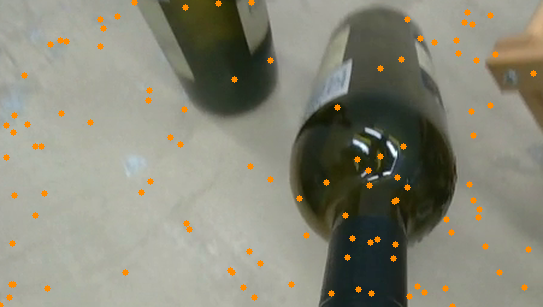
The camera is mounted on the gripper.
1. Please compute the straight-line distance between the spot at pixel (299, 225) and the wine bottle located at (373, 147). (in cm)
20 cm
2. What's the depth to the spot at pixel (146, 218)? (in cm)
39 cm
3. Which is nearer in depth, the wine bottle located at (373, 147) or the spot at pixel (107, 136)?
the wine bottle located at (373, 147)
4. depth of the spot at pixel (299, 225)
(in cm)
37 cm
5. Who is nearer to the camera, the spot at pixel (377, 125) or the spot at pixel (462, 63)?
the spot at pixel (377, 125)
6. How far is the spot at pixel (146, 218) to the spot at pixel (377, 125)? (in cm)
24 cm
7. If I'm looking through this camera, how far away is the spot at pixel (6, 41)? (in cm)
46 cm
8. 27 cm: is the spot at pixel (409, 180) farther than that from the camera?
no
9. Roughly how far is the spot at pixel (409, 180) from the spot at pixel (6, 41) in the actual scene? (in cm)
39 cm
